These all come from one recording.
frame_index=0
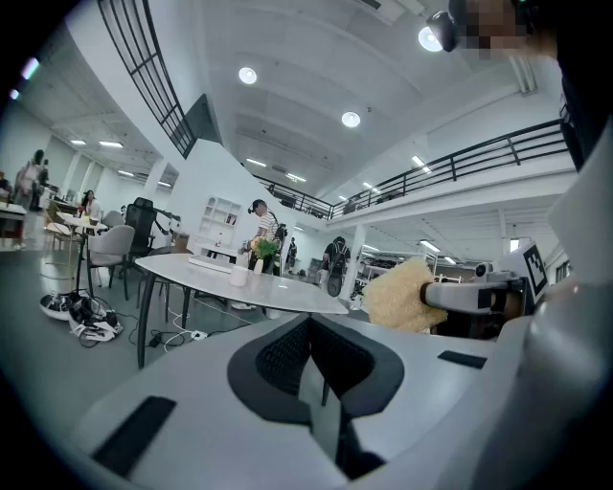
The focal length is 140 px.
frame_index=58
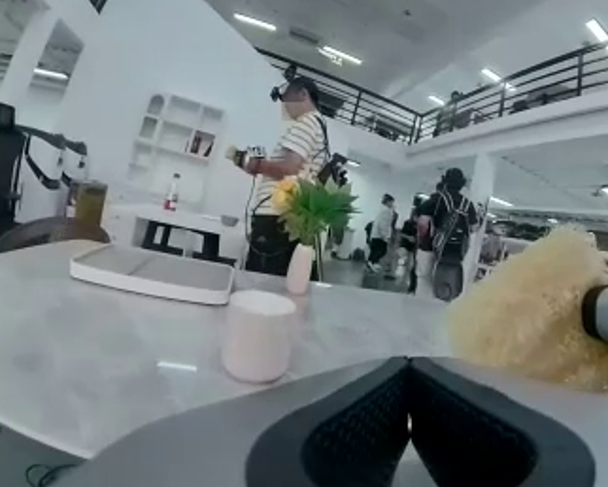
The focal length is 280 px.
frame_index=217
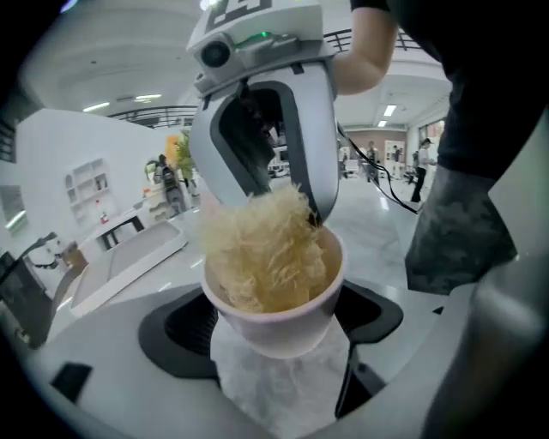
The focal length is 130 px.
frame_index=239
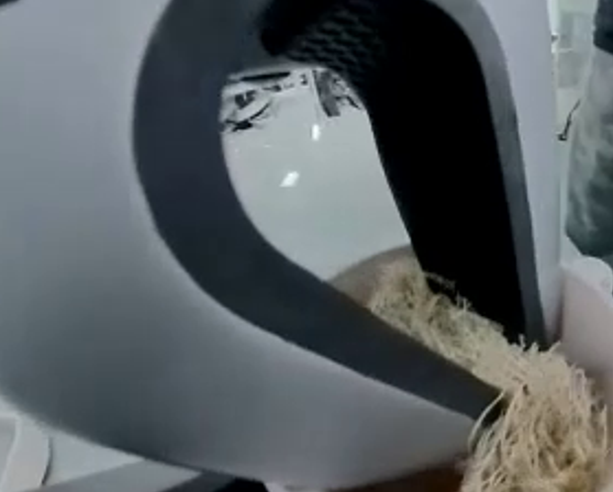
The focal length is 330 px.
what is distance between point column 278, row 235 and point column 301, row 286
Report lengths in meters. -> 0.29 meters
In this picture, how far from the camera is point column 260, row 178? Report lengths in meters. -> 0.51 meters
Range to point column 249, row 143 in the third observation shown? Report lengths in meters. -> 0.10 meters
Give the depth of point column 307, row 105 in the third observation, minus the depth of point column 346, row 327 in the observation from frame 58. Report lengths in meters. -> -0.47 meters
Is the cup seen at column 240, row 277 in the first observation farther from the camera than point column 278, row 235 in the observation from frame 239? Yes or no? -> Yes
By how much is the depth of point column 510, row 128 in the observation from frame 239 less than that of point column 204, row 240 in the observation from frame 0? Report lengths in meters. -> 3.13 meters
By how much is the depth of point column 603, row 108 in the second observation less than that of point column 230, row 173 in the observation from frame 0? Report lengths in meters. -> 1.89 meters
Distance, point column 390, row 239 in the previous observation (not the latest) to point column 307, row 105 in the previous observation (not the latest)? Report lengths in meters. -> 0.23 meters
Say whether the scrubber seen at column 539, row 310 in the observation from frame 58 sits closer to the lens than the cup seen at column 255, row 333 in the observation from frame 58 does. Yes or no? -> Yes
